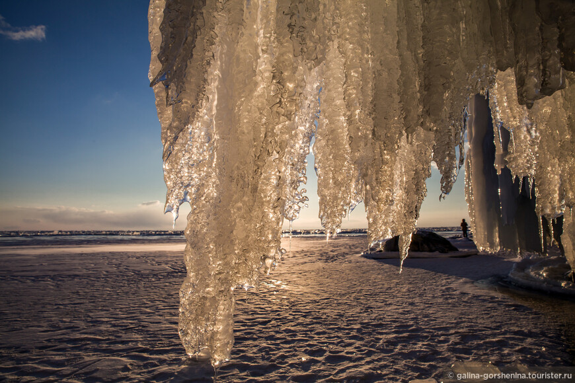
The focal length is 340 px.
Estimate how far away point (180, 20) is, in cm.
95.2
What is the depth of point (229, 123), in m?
1.022
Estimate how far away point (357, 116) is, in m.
1.164
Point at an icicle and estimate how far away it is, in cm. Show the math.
Location: (404, 248)
Edge pixels: (400, 273), (406, 234)
Apparent span = √((406 − 400)² + (273 − 234)²) = 39 px
Actual span ≈ 17.9 cm
Depth = focal length × actual span ÷ apparent span = 340 × 17.9 ÷ 39 = 156.1 cm
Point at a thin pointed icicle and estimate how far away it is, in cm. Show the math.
Location: (333, 146)
Edge pixels: (333, 41), (333, 233)
Apparent span = 233 − 41 = 192 px
Actual span ≈ 71.5 cm
Depth = focal length × actual span ÷ apparent span = 340 × 71.5 ÷ 192 = 126.6 cm
